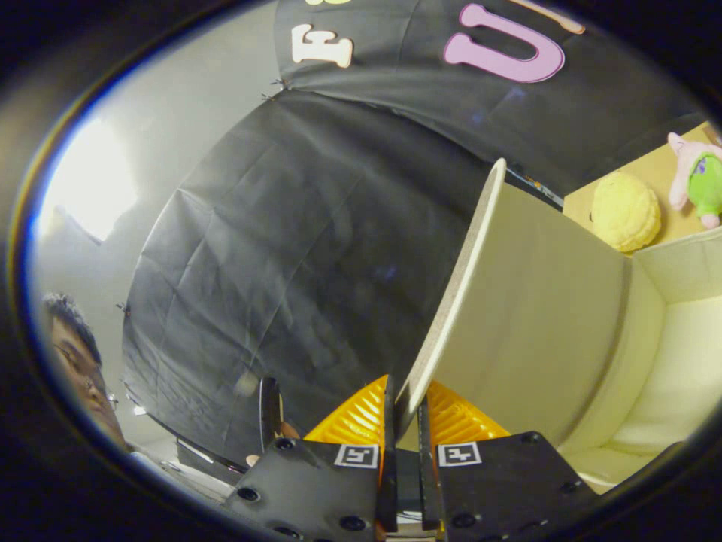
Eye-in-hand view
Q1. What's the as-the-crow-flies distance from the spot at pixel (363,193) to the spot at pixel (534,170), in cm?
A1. about 60.2 cm

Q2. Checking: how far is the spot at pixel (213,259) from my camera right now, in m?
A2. about 0.718 m

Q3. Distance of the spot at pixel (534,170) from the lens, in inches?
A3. about 25.0 in

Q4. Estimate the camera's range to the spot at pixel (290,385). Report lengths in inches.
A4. about 25.1 in

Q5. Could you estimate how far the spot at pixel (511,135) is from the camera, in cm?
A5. about 57.5 cm

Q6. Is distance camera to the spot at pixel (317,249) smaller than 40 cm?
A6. no

